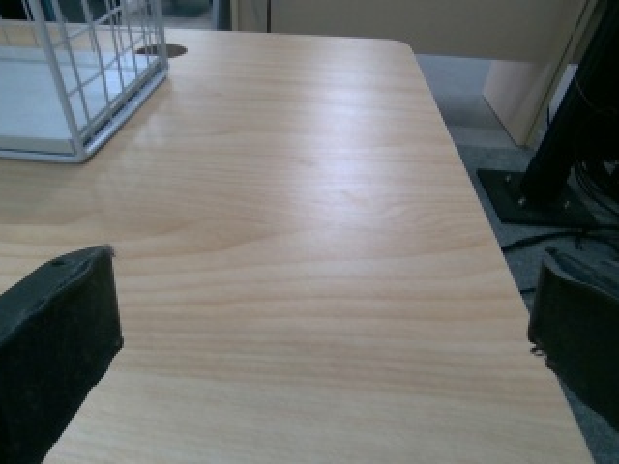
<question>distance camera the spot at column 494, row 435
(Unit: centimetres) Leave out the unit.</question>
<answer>13.4</answer>
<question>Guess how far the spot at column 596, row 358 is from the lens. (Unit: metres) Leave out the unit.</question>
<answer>0.073</answer>
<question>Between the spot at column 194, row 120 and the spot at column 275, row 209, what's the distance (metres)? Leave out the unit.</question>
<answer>0.117</answer>
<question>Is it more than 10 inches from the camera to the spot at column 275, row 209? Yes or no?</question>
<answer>no</answer>
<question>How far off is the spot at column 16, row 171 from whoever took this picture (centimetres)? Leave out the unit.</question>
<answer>23.1</answer>
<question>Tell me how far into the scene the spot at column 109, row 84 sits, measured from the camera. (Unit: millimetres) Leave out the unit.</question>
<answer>292</answer>
